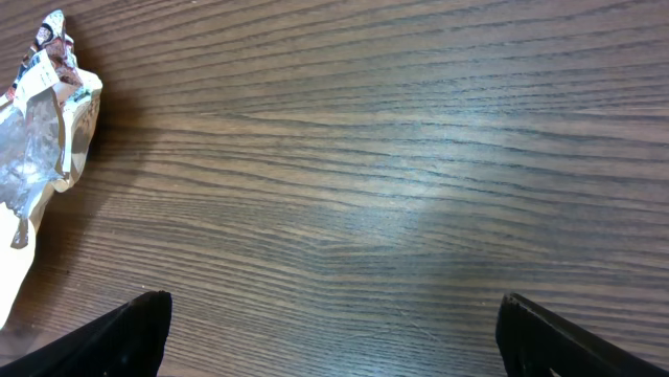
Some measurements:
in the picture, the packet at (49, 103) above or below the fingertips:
Above.
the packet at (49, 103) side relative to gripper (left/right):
Left.
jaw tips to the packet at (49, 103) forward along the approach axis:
5.7 in.
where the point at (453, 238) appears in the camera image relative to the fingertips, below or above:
Above.
